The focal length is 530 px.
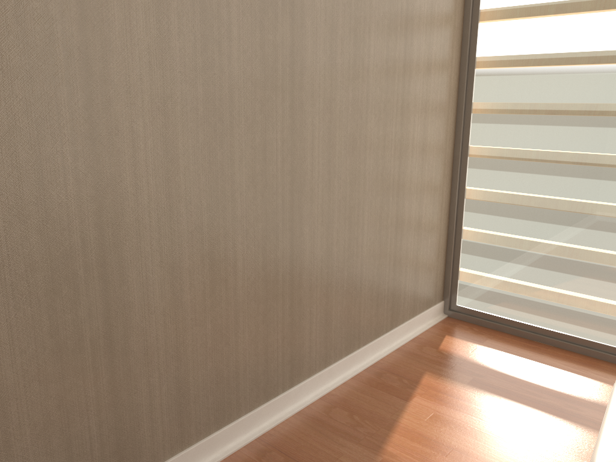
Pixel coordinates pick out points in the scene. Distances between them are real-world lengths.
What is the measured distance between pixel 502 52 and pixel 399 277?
5.41 ft

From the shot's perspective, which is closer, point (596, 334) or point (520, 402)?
point (520, 402)

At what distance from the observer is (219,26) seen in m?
2.12

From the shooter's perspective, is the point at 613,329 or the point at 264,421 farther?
the point at 613,329

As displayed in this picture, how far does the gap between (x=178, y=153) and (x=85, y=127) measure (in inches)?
15.2

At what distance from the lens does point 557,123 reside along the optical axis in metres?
3.41

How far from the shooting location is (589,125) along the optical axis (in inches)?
130

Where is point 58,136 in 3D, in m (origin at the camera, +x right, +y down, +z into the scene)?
(-0.80, -0.30, 1.71)

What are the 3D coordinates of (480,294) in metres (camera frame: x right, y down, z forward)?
(1.28, 0.47, 3.97)

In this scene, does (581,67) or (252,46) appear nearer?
(252,46)

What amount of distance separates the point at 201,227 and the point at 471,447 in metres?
1.66

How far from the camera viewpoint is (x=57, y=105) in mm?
1692

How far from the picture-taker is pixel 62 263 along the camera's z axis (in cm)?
179

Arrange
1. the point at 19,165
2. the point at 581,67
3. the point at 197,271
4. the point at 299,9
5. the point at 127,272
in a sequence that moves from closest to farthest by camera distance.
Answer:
1. the point at 19,165
2. the point at 127,272
3. the point at 197,271
4. the point at 299,9
5. the point at 581,67

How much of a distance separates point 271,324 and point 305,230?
0.50 meters

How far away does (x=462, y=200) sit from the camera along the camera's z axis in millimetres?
3926

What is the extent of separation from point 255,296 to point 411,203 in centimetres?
145

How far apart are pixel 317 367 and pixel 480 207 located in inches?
68.3

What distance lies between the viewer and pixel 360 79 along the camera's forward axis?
2880mm

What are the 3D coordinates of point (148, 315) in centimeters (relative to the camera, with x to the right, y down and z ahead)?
(-62, 33, 208)

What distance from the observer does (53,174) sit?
1.72m

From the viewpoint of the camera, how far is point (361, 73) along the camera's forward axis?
113 inches

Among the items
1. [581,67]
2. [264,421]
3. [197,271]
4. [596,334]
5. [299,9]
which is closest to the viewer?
[197,271]
